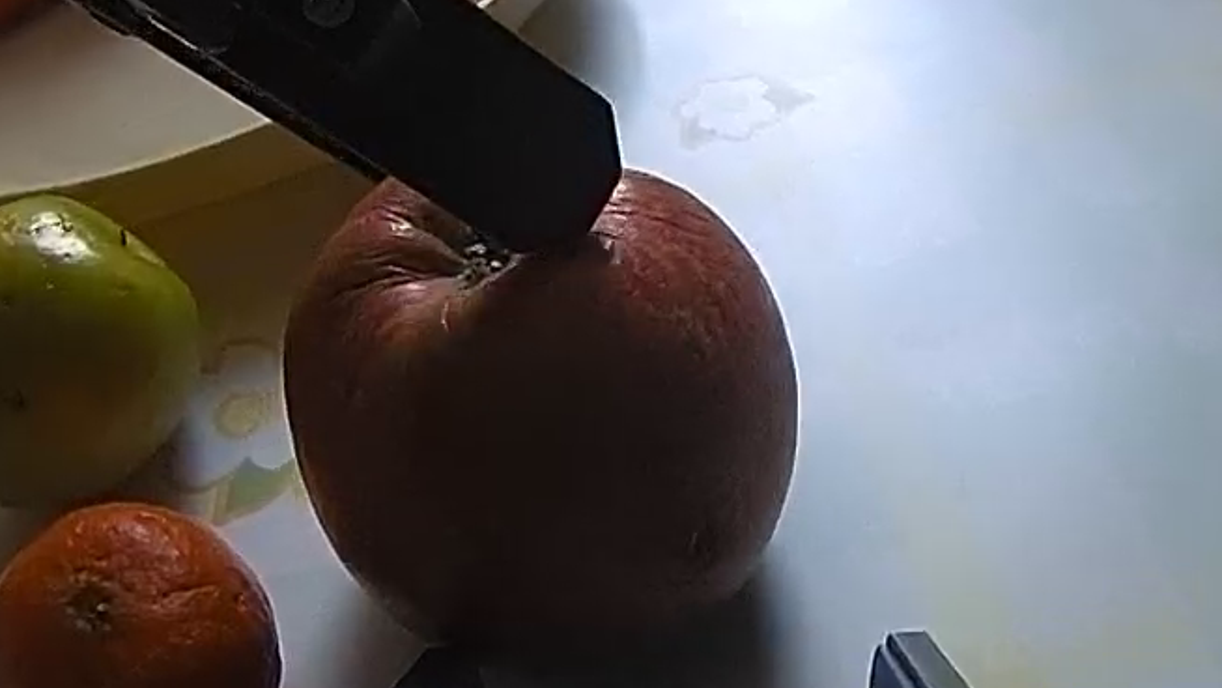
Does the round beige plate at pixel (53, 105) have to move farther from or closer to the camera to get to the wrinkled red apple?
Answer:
closer
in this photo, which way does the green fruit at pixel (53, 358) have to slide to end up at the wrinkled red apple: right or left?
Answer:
right
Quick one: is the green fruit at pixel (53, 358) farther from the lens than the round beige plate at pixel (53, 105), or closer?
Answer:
closer
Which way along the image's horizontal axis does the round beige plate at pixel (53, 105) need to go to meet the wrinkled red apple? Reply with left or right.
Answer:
right
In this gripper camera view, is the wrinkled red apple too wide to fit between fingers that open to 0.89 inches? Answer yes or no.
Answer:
yes
